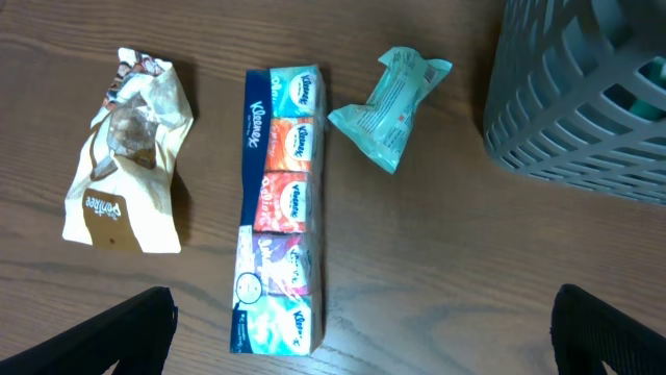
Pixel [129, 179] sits 33.1 cm from the camera.
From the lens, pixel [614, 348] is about 7.0 cm away.
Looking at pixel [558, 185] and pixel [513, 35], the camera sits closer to pixel [513, 35].
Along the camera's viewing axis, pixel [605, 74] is 13.9 cm out.
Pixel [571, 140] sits 19.3 cm from the camera.
